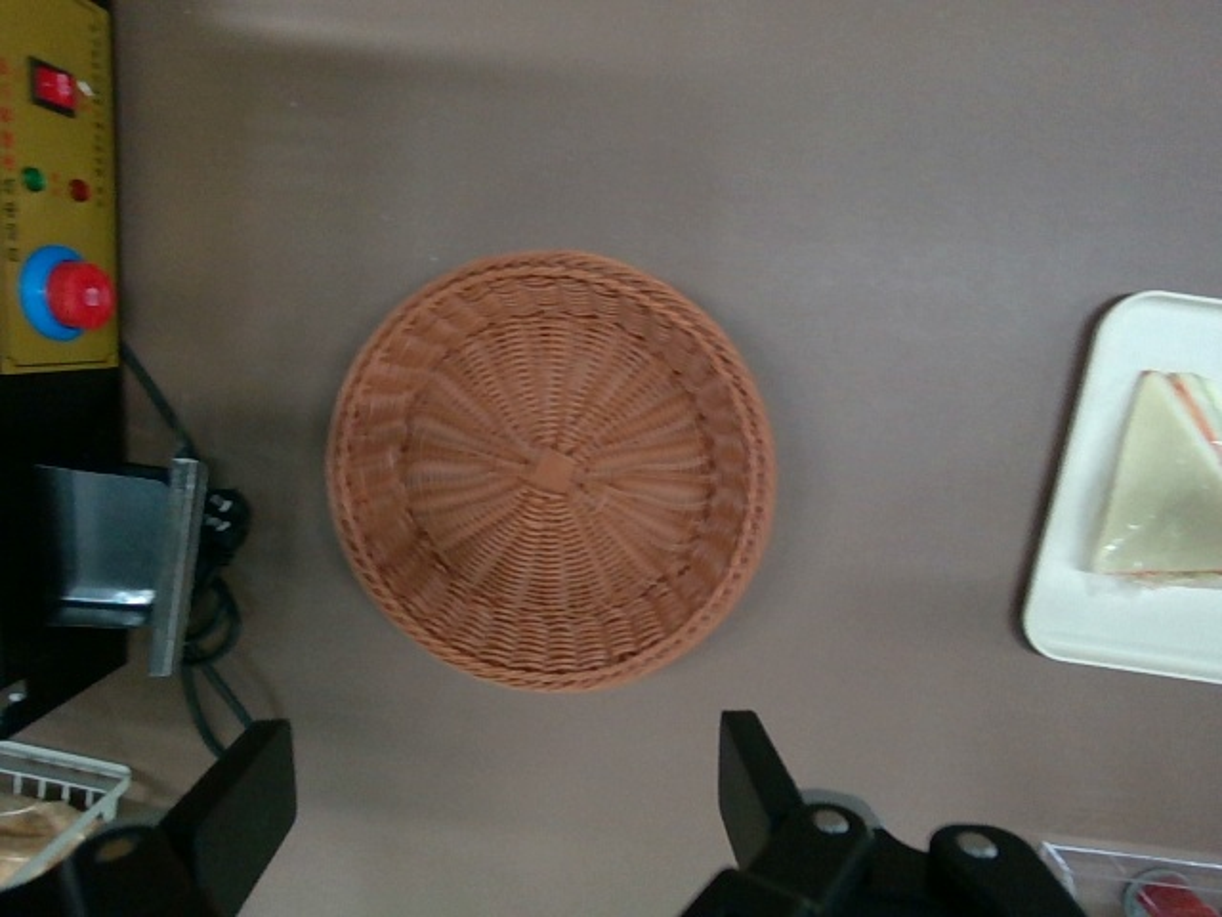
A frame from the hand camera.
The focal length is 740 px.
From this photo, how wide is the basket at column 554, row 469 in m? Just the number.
0.29

